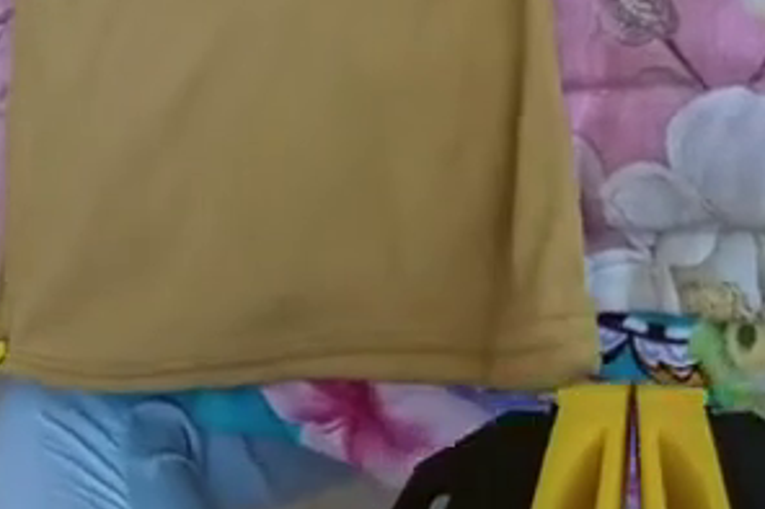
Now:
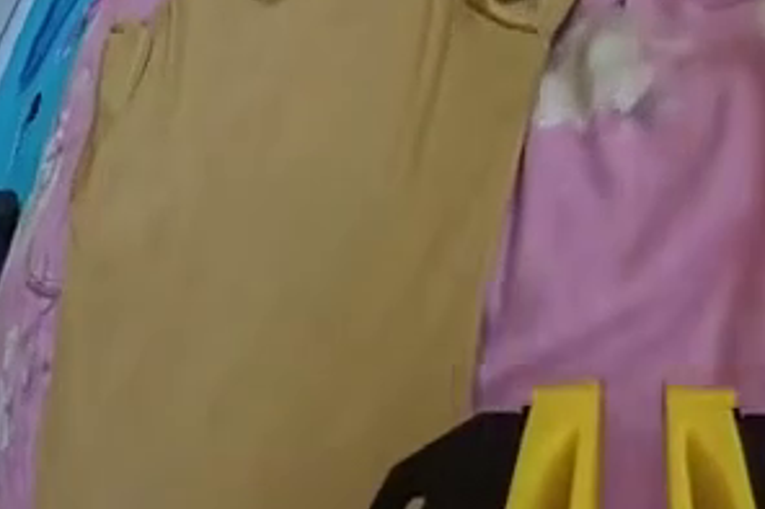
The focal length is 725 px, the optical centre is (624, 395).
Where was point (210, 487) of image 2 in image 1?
[214, 48]
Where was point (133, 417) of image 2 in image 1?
[115, 46]
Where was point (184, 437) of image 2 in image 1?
[179, 22]
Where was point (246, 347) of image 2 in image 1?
out of view
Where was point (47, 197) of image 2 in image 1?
out of view
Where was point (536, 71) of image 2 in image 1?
out of view
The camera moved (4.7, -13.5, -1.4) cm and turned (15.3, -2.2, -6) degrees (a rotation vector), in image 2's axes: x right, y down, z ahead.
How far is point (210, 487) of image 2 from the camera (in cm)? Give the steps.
Same point in image 1: (214, 48)
Lens distortion: too large to triangulate
Estimated depth ~ 31.8 cm
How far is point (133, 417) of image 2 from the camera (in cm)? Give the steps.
Same point in image 1: (115, 46)
Lens distortion: too large to triangulate
Estimated depth ~ 36.8 cm
